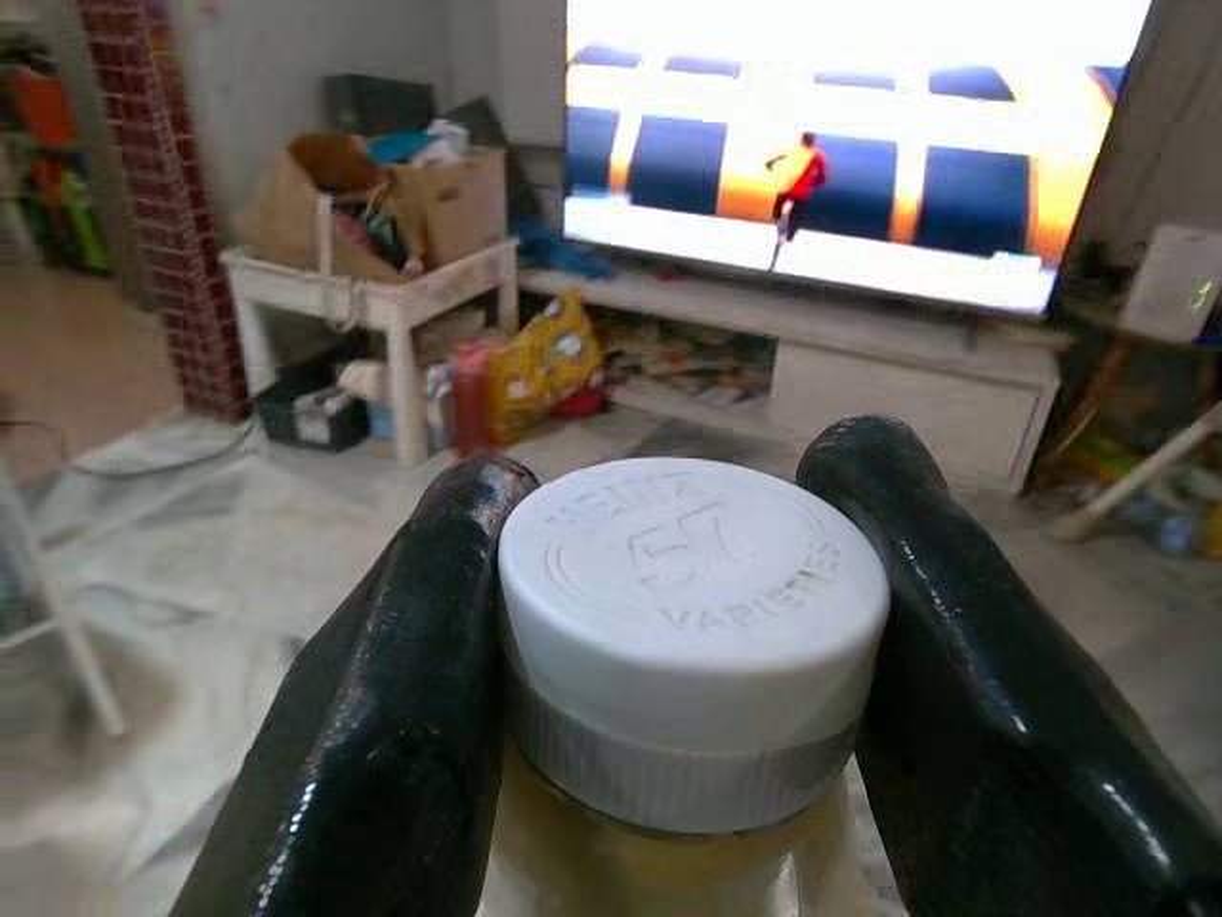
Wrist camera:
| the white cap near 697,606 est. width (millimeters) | 31 |
